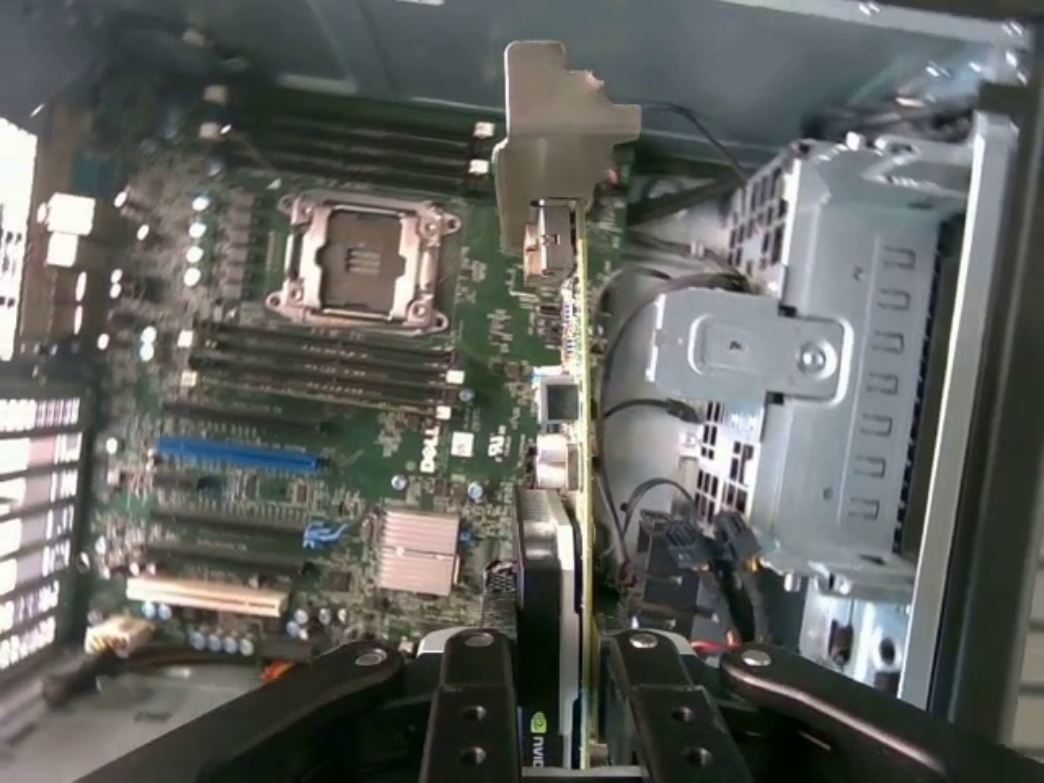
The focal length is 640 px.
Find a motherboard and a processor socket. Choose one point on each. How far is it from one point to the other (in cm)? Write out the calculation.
Motherboard: pixel (323, 346), depth ~ 36.1 cm
Processor socket: pixel (361, 252), depth ~ 36.0 cm
Difference in the image plane ~ 5.7 cm
Depth difference = 36.1 - 36.0 = 0.1 cm
Distance = sqrt(difference in the image plane**2 + depth difference**2) = sqrt(5.7**2 + 0.1**2) = 5.7 cm
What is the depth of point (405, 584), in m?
0.359
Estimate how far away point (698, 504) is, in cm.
36.3
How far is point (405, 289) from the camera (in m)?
0.358
